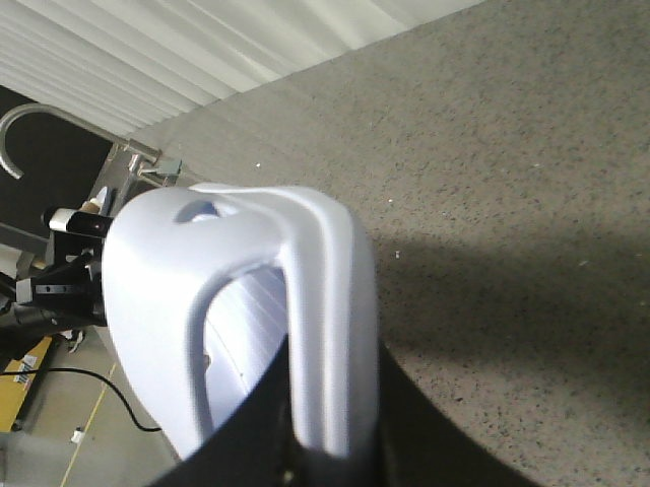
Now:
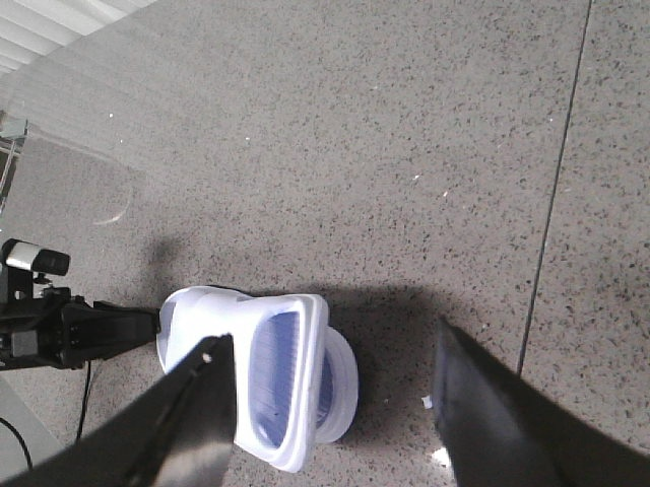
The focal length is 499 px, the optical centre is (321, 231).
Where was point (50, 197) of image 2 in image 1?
hidden
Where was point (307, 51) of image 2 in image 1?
[460, 123]
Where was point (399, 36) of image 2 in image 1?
[566, 116]
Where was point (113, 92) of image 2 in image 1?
[262, 145]
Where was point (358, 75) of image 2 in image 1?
[516, 151]
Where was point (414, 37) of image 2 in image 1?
[584, 119]
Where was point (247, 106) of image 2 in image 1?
[392, 169]
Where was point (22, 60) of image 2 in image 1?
[183, 108]
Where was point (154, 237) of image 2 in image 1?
hidden
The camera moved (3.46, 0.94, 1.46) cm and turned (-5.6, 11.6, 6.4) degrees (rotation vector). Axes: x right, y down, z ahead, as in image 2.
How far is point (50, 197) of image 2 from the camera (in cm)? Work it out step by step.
Same point in image 1: hidden, so can't triangulate
Estimated depth ≈ 87.4 cm
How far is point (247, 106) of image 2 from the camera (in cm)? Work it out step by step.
Same point in image 1: (392, 169)
Lens distortion: small
Without the rotation = (392, 169) rotated by (5.6, -11.6, -6.4) degrees = (281, 117)
Shift in x = 281 - 247 = 34 px
Pixels from centre = 281 - 321 = -40 px
Depth = (focal length * move right - pixels from centre * move ahead) / shift = (499 * 3.46 - (-40) * 1.46) / 34 = (1726.54 - (-58.4)) / 34 = 1784.94 / 34 = 52.5 cm
